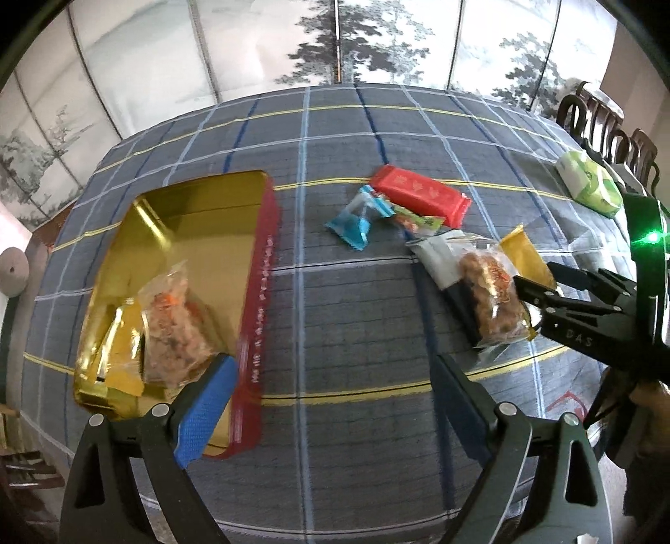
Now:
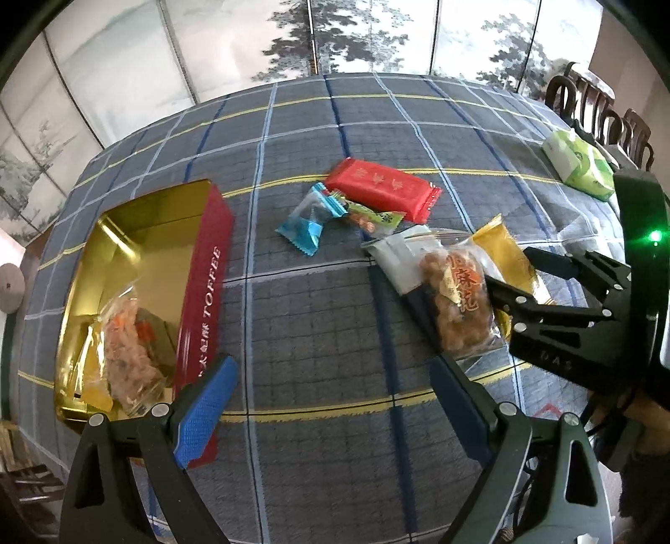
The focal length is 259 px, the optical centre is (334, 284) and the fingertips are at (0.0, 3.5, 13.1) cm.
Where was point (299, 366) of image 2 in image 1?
[350, 350]
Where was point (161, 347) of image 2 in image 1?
[209, 329]
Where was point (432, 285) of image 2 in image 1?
[471, 281]
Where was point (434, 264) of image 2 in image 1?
[473, 262]
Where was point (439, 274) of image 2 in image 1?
[478, 271]
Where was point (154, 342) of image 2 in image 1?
[203, 323]
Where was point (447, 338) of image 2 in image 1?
[487, 324]
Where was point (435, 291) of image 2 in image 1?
[474, 285]
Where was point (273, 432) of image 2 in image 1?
[324, 414]
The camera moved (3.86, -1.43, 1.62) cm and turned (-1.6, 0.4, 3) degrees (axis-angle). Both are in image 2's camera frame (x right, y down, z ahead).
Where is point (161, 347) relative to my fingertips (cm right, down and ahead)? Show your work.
Same point in image 1: (209, 329)
Lens distortion: too large to triangulate
Estimated depth ~ 16.6 cm
Right of the camera ~ -13.5 cm
Down from the camera ~ 4.9 cm
From the fingertips = (right, down, depth) - fingertips = (-13.5, 4.9, 16.6) - (0.0, 3.5, 13.1) = (-13.5, 1.4, 3.5) cm
Between the fingers? no
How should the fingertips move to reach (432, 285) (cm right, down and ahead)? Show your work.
Same point in image 1: (471, 281)
Lens distortion: too large to triangulate
Estimated depth ~ 16.6 cm
Right of the camera ~ 6.7 cm
Down from the camera ~ 0.1 cm
From the fingertips = (right, down, depth) - fingertips = (6.7, 0.1, 16.6) - (0.0, 3.5, 13.1) = (6.7, -3.4, 3.5) cm
Between the fingers? no
